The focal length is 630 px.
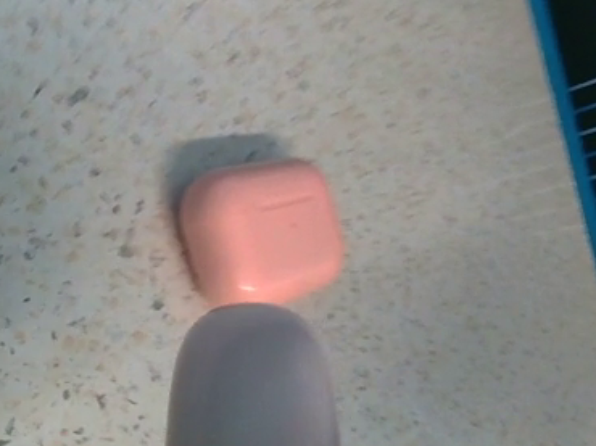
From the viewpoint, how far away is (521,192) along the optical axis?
0.393 meters

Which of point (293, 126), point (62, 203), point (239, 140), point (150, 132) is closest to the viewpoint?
point (62, 203)

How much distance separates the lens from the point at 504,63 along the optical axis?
419mm

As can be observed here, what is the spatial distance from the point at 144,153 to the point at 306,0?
0.118 meters

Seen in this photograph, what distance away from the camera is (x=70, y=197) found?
0.161 metres

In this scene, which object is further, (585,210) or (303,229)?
(585,210)

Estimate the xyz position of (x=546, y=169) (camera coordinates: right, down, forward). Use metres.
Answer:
(0.165, -0.034, 0.435)

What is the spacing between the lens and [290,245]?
18.9 cm

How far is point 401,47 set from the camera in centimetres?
31.9

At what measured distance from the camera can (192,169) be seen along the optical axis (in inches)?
7.70

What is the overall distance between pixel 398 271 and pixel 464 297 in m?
0.057

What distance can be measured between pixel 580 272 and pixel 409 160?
0.212 meters

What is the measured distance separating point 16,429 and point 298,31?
18.3 cm

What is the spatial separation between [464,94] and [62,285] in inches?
10.72

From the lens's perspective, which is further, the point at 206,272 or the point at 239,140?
the point at 239,140

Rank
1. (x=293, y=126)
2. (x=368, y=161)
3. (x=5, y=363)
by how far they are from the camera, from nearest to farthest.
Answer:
(x=5, y=363) → (x=293, y=126) → (x=368, y=161)

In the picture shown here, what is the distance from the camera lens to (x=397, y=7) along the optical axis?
1.061 ft

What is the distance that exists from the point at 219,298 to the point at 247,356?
11.0cm

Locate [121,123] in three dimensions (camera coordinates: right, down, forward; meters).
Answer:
(-0.051, -0.029, 0.179)

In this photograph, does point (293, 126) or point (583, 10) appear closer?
point (293, 126)

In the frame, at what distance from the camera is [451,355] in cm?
28.9

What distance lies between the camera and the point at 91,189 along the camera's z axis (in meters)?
0.166

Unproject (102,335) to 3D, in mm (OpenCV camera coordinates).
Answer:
(-51, 29, 158)
